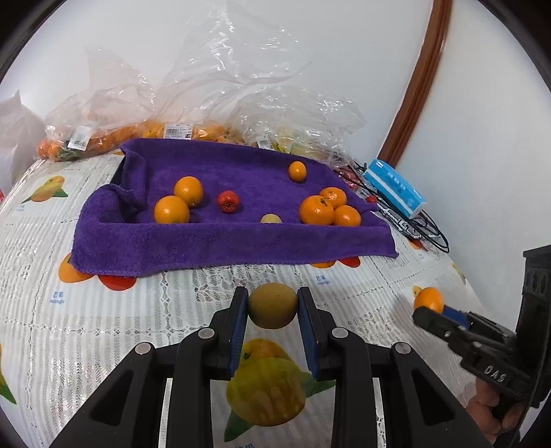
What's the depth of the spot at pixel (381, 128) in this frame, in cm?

58.2 cm

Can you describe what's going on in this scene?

A gripper's dark fingers hold a round, golden-brown item above a table with a fruit-print cloth. Behind it, several orange fruits and a red one sit on purple fabric, with clear plastic bags further back. On the right, a black robotic hand holds another small orange item.

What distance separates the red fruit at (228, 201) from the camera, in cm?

21.9 cm

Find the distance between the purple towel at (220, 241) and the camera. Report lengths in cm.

16.3 cm

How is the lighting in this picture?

Bright and fairly even

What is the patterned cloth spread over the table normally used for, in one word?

Covering

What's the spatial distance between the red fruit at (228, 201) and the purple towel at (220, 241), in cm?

7.0 cm

